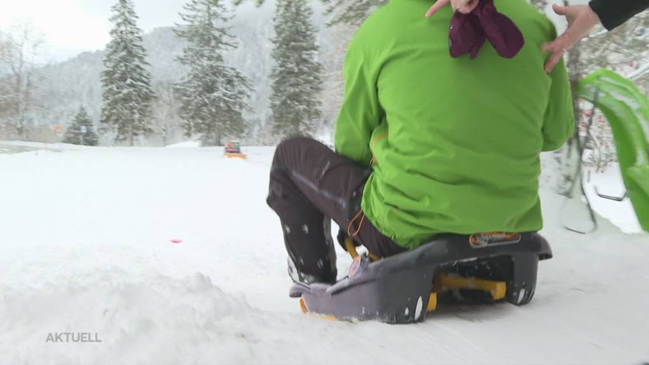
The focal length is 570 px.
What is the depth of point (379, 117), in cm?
156.9
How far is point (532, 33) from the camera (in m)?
1.47
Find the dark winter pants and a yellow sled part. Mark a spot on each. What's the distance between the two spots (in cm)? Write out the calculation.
Dark winter pants: at (317, 203), depth ≈ 171.1 cm
Yellow sled part: at (471, 285), depth ≈ 167.6 cm
Offset across the image ≈ 51.4 cm
Depth offset = 171.1 − 167.6 = 3.5 cm
Distance = √(offset across the image² + depth offset²) = √(51.4² + 3.5²) = 51.5 cm
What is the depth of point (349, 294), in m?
1.60
